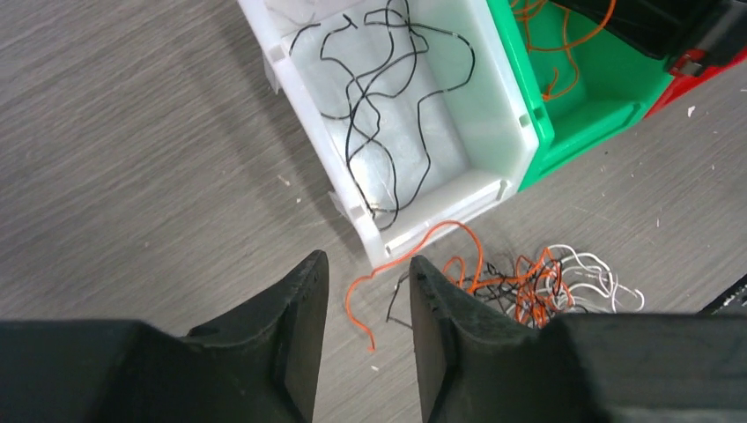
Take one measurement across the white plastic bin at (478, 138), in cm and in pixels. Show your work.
Physical span ≈ 12.0 cm
Opposite edges: (307, 135), (497, 35)
Span in the image = √((497 - 307)² + (135 - 35)²) = 215 px
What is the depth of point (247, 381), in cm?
5.6
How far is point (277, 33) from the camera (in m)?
0.186
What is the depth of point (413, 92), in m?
0.279
